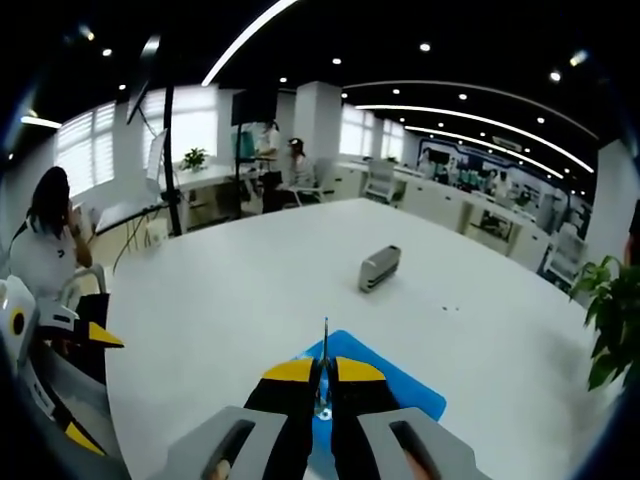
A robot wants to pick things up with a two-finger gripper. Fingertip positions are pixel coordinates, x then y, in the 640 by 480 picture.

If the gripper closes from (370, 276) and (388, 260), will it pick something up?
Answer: No

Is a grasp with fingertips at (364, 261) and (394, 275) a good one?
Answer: Yes

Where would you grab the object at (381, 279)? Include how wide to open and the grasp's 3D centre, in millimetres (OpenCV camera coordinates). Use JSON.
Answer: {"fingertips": [[359, 265], [400, 270]], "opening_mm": 87, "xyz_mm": [119, 23, 424]}

